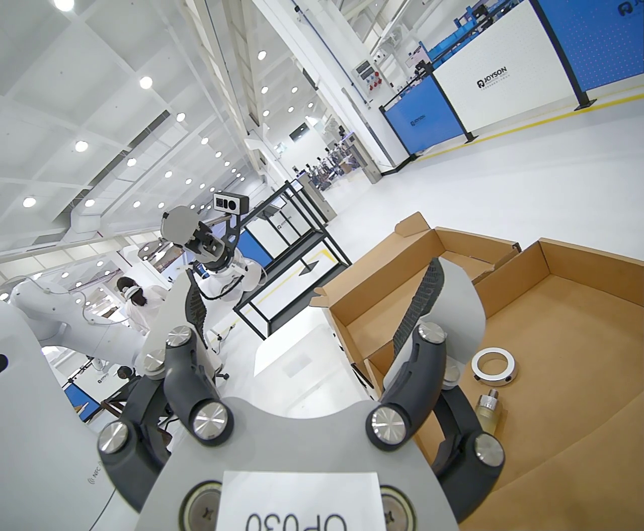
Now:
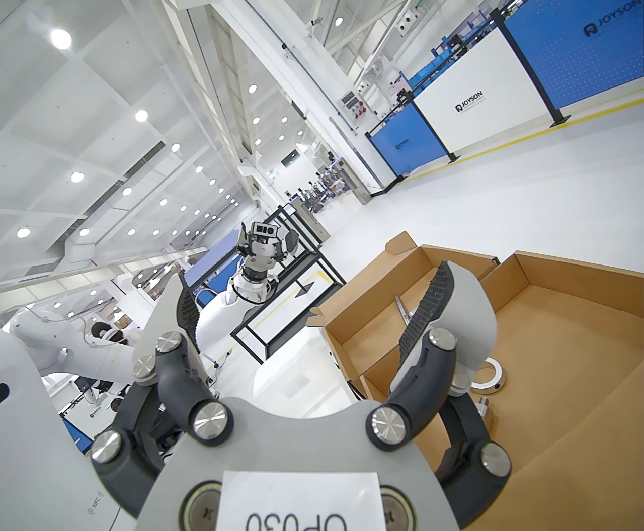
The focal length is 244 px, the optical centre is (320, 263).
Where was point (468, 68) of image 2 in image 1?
[493, 41]
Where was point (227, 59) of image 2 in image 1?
[236, 23]
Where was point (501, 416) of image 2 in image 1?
[511, 409]
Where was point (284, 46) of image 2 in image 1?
[296, 9]
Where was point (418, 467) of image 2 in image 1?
on the gripper
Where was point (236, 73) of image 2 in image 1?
[245, 37]
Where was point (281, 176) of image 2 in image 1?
[289, 150]
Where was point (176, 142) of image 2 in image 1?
[181, 111]
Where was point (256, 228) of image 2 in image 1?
[262, 204]
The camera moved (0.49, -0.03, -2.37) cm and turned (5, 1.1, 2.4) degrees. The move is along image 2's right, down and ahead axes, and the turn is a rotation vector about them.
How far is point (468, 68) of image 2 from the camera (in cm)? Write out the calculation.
Same point in image 1: (493, 41)
Lens distortion: too large to triangulate
Depth ≈ 237.2 cm
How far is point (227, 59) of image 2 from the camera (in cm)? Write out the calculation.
Same point in image 1: (236, 23)
Lens distortion: too large to triangulate
Depth ≈ 360.0 cm
